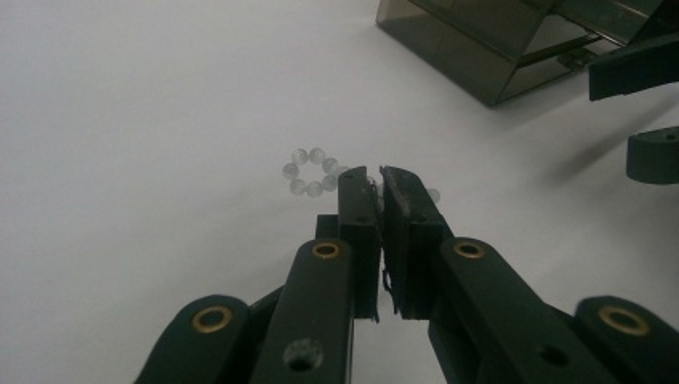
**distance from camera to point (210,346)?
A. 5.3 centimetres B. 2.1 centimetres C. 3.4 centimetres**
A

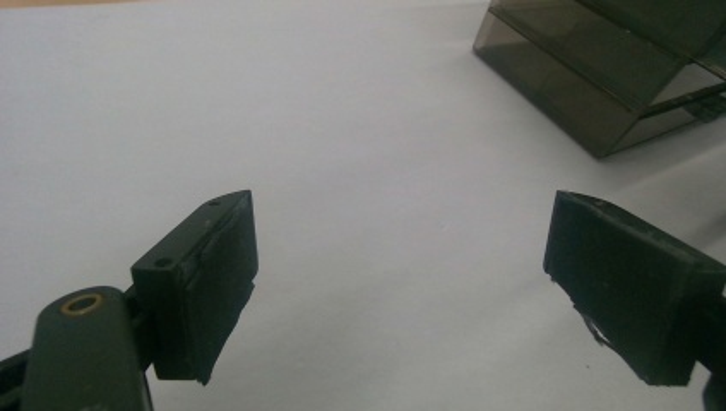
**distance from camera to point (574,117)?
A. 7.3 centimetres B. 13.4 centimetres C. 3.9 centimetres D. 24.8 centimetres**
D

